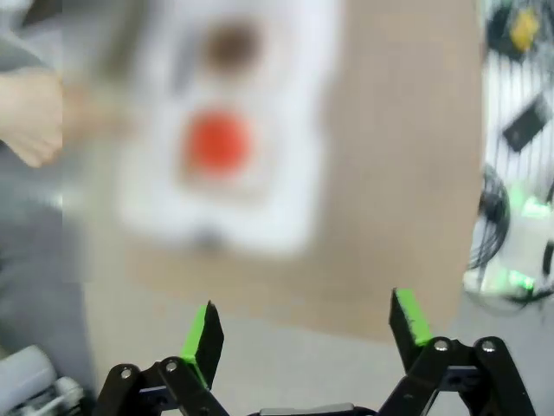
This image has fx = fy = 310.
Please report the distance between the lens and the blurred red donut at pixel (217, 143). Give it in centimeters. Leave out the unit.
49
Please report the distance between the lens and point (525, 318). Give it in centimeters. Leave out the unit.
59
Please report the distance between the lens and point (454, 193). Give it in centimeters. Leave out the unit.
42
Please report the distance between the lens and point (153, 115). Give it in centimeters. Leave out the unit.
50
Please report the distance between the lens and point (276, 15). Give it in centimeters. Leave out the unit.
45
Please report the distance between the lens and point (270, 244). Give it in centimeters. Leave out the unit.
48
